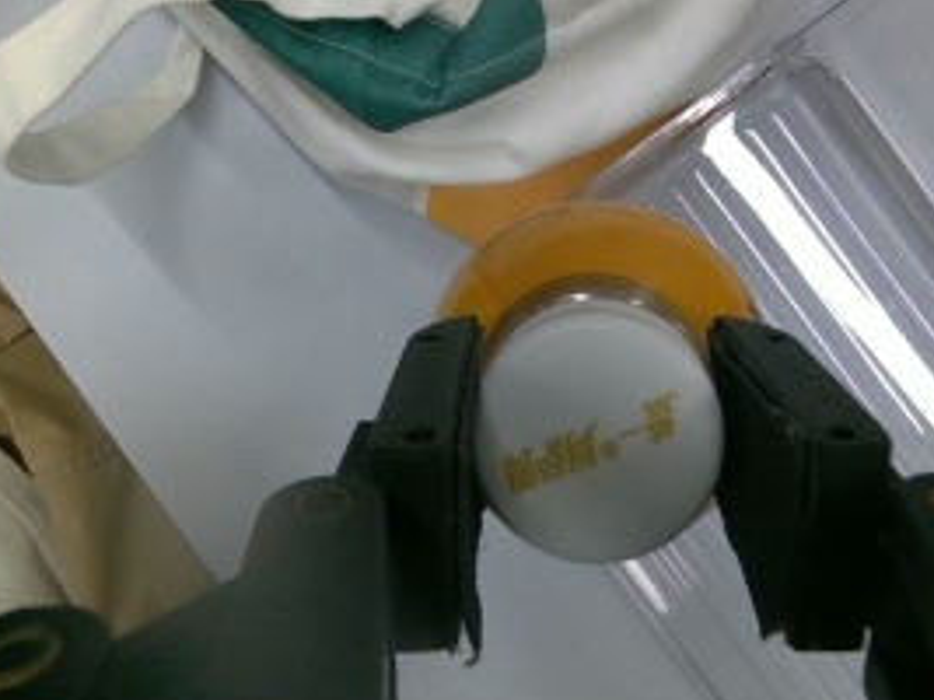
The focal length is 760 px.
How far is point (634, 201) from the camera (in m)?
0.274
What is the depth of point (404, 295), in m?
0.288
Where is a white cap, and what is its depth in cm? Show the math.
Position in the image: (596, 411)
Edges: (599, 299), (599, 561)
Apparent span = 561 - 299 = 262 px
True span: about 3.1 cm
Depth = focal length * true span / apparent span = 760 * 3.1 / 262 = 9.0 cm
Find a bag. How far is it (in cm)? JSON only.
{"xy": [442, 71], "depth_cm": 19.5}
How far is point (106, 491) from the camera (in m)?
0.390
